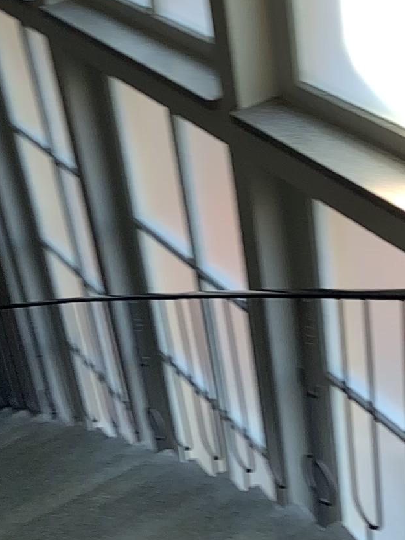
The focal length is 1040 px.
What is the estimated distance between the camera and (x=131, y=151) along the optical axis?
4.74 meters

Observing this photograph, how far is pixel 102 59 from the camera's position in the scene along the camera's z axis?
450 centimetres

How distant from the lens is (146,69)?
157 inches

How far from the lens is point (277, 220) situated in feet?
12.3

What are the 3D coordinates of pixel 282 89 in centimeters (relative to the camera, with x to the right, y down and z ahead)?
(26, -60, 339)

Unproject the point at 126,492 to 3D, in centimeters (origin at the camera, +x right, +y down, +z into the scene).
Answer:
(-33, 97, 465)

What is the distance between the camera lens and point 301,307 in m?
3.76

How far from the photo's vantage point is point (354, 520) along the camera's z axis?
10.5 ft

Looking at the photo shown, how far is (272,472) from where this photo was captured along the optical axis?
4.05 meters

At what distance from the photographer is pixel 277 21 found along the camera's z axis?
3.30m

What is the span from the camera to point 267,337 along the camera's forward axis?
386cm
